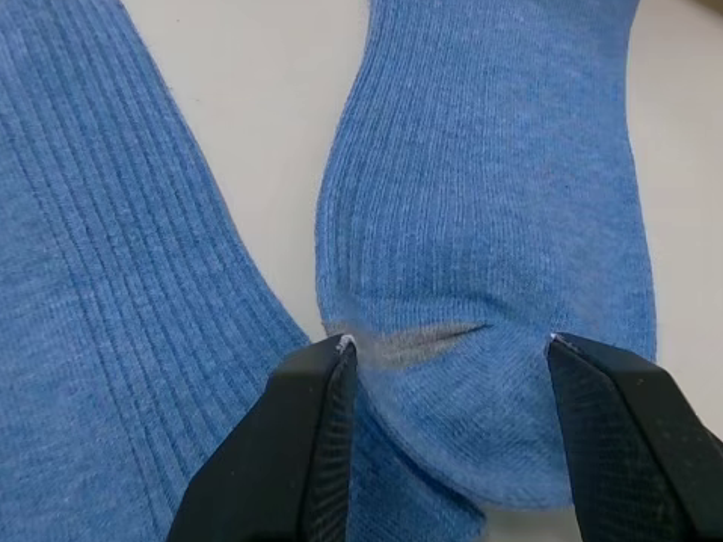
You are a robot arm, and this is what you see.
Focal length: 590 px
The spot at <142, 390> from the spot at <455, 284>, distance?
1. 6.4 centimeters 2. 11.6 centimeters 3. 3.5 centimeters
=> 1. 6.4 centimeters
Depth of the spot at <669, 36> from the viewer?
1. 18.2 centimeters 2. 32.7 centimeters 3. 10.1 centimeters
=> 1. 18.2 centimeters
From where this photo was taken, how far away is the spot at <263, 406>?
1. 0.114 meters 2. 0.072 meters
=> 2. 0.072 meters
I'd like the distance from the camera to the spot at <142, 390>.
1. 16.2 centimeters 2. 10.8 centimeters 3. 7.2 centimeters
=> 2. 10.8 centimeters
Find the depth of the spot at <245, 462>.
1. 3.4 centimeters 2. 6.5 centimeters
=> 2. 6.5 centimeters
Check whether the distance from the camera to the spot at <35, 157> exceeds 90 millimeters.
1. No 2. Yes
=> 2. Yes
